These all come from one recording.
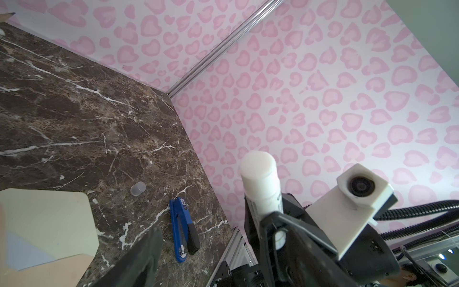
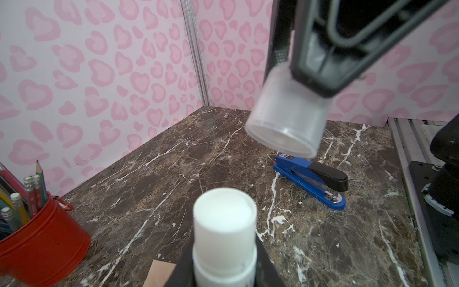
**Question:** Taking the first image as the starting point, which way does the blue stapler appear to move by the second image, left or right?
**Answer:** right

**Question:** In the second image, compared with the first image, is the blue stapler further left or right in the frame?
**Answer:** right

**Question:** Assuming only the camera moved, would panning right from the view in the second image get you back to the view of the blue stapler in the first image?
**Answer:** yes

